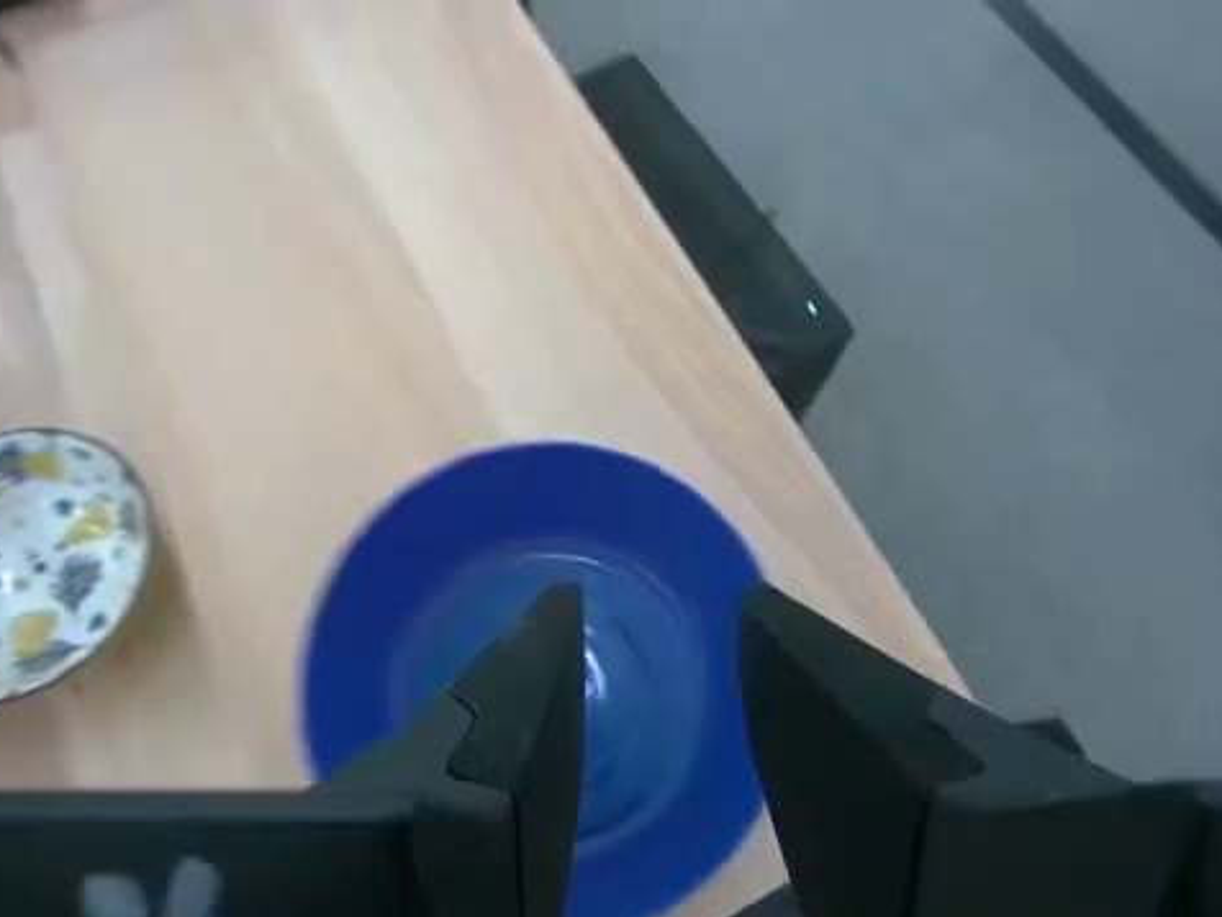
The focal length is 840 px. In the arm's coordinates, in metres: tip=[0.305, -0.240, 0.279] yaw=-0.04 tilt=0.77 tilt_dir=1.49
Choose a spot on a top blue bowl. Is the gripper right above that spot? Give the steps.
Top blue bowl: pixel (535, 515)
Where the gripper would land: (596, 727)
Gap right in the image ≈ -0.018 m
Gap up in the image ≈ 0.050 m
Image right, in the arm's axes = (cos(yaw), sin(yaw)) = (cos(-0.04), sin(-0.04)) = (0.999, -0.040)
Image up, in the arm's axes = (-sin(yaw), cos(yaw)) = (0.040, 0.999)
Move = gap right × image right + gap up × image up = -0.018 × (0.999, -0.040) + 0.050 × (0.040, 0.999) = (-0.016, 0.051) m
Target = tip + move = (0.305, -0.240) + (-0.016, 0.051) = (0.289, -0.189) m
Length of the move = √((-0.016)² + 0.051²) = 0.053 m
Lined up (within 0.02 m)? 0.053 ≥ 0.02, so no
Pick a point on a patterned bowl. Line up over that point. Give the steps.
Patterned bowl: pixel (3, 563)
Where the gripper would land: (596, 727)
Gap right in the image ≈ -0.272 m
Gap up in the image ≈ 0.085 m
Image right, in the arm's axes = (cos(yaw), sin(yaw)) = (cos(-0.04), sin(-0.04)) = (0.999, -0.040)
Image up, in the arm's axes = (-sin(yaw), cos(yaw)) = (0.040, 0.999)
Move = gap right × image right + gap up × image up = -0.272 × (0.999, -0.040) + 0.085 × (0.040, 0.999) = (-0.268, 0.096) m
Target = tip + move = (0.305, -0.240) + (-0.268, 0.096) = (0.037, -0.144) m
Length of the move = √((-0.268)² + 0.096²) = 0.285 m
Lined up already (within 0.02 m)? 0.285 ≥ 0.02, so no
